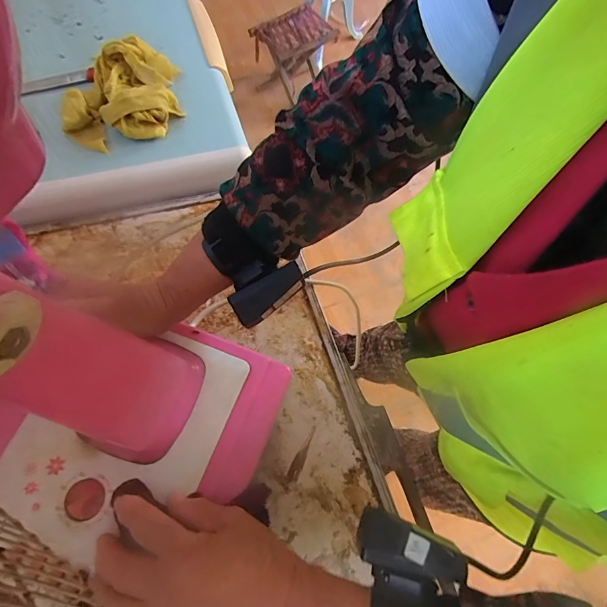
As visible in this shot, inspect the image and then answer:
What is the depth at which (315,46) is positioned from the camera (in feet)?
6.229

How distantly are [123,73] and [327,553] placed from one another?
0.619 meters

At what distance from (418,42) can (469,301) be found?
0.154 m

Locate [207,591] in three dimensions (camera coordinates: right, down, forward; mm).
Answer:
(-62, 185, 233)

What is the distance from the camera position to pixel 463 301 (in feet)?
0.766

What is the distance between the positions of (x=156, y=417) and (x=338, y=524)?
0.200 meters

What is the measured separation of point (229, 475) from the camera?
0.313m

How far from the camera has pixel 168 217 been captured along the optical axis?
1.613 feet

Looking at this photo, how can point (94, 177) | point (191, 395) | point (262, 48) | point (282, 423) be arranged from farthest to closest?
point (262, 48), point (94, 177), point (282, 423), point (191, 395)

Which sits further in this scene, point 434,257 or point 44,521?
point 44,521

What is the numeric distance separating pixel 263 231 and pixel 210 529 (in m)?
0.230

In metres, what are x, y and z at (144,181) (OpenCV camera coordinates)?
(-0.203, -0.155, 0.481)

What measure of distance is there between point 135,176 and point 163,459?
34.7 centimetres

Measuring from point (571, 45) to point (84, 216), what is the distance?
500 millimetres

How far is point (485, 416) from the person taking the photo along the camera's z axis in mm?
227

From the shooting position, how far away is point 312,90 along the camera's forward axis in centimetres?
28.8

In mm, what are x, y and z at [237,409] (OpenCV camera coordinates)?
(-61, 98, 341)

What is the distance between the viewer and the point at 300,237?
329 millimetres

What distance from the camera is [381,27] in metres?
0.243

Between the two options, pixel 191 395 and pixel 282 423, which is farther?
pixel 282 423

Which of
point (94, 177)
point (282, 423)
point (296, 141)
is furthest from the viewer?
point (94, 177)

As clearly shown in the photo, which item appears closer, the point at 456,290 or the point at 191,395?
the point at 456,290

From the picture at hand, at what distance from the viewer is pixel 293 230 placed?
0.317 metres
